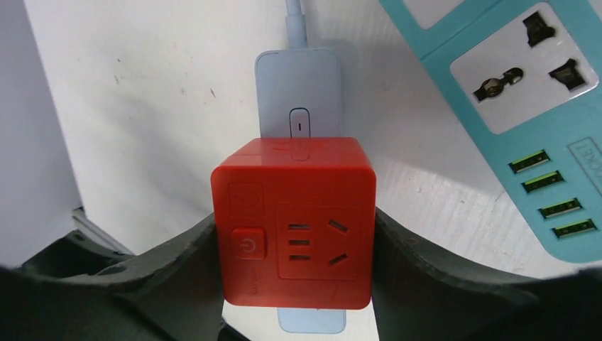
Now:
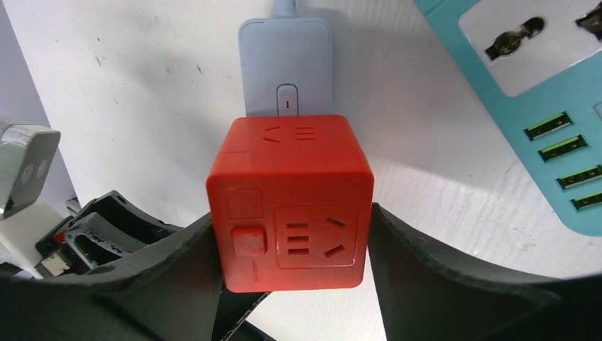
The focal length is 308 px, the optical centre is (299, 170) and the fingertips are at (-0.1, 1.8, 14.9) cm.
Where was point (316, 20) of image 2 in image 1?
[325, 48]
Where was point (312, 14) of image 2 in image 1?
[321, 44]
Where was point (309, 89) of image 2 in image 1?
[320, 112]
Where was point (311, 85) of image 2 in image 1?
[321, 109]
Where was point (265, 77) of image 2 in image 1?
[278, 101]
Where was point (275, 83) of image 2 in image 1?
[288, 107]
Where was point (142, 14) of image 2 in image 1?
[161, 40]
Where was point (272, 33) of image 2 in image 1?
[285, 62]
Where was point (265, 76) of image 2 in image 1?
[278, 100]
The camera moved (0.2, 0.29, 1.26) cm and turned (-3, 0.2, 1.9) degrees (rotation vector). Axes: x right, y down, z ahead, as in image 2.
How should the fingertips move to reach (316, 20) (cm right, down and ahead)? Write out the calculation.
Same point in image 1: (325, 48)
Lens distortion: small
Corrected for the turn = (325, 48) rotated by (3, -0.2, -1.9) degrees = (320, 28)
Disparity in y = 28 − 20 = 8 px, too small to triangulate
Depth ≈ 14.5 cm
Right of the camera = (x − centre x) × depth / focal length = (316 − 299) × 14.5 / 308 = 0.8 cm
Down from the camera = (y − centre y) × depth / focal length = (20 − 170) × 14.5 / 308 = -7.1 cm
Offset = (right, down, depth) − fingertips = (0.8, -7.1, 14.5) − (-0.1, 1.8, 14.9) = (0.9, -8.9, -0.4) cm
Would the fingertips close on that exact spot? no
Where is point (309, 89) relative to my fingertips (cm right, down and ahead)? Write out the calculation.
Same point in image 1: (320, 112)
Lens distortion: small
Corrected for the turn = (320, 112) rotated by (3, -0.2, -1.9) degrees = (317, 94)
Disparity in x = 317 − 309 = 8 px, too small to triangulate
Depth ≈ 15.7 cm
Right of the camera = (x − centre x) × depth / focal length = (309 − 299) × 15.7 / 308 = 0.5 cm
Down from the camera = (y − centre y) × depth / focal length = (89 − 170) × 15.7 / 308 = -4.1 cm
Offset = (right, down, depth) − fingertips = (0.5, -4.1, 15.7) − (-0.1, 1.8, 14.9) = (0.6, -5.9, 0.8) cm
Would the fingertips close on that exact spot? no
